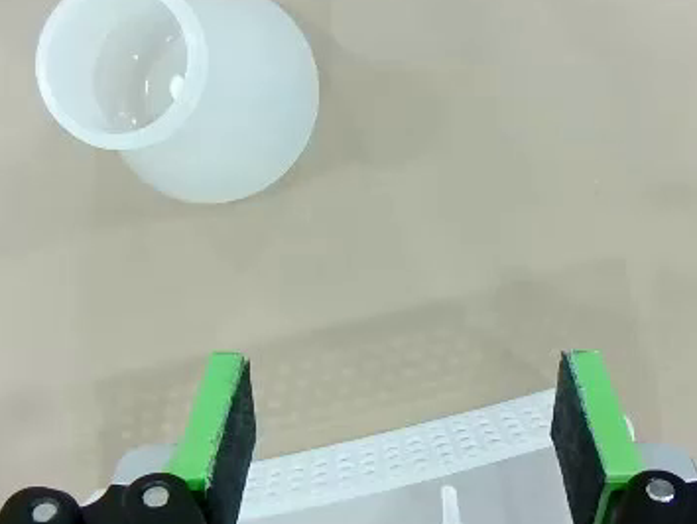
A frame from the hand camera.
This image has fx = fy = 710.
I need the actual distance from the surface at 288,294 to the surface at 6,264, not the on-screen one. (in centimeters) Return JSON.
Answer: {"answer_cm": 15.3}
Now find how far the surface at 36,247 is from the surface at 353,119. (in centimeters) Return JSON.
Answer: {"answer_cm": 17.9}
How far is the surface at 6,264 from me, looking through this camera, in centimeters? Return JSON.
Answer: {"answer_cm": 35.4}
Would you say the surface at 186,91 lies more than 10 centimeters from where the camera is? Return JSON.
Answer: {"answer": true}
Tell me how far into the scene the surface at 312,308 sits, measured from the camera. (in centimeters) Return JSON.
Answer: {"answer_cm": 36.1}
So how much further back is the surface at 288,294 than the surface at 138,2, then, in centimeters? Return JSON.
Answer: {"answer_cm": 18.1}
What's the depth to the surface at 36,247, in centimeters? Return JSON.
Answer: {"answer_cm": 35.3}
